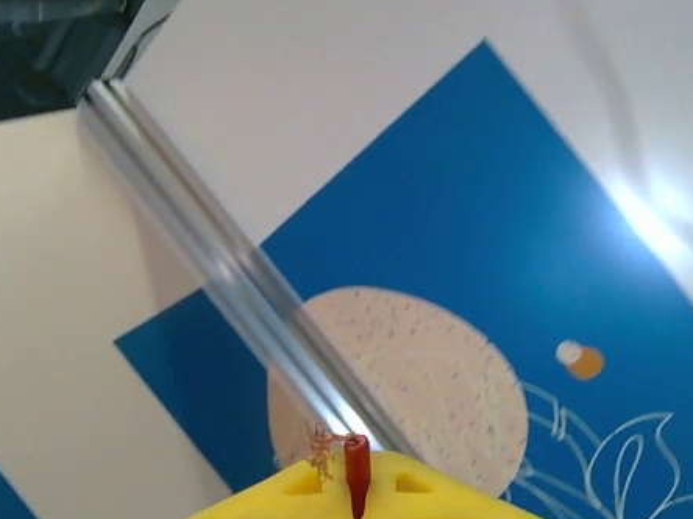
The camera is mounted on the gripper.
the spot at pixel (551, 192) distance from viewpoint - 41.1 centimeters
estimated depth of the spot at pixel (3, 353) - 37.2 centimeters
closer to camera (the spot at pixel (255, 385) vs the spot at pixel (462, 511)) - the spot at pixel (462, 511)
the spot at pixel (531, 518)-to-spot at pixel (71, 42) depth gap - 271.6 centimeters
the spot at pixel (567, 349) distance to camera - 44.2 centimeters
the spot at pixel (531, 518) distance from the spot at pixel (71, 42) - 316.9 centimeters
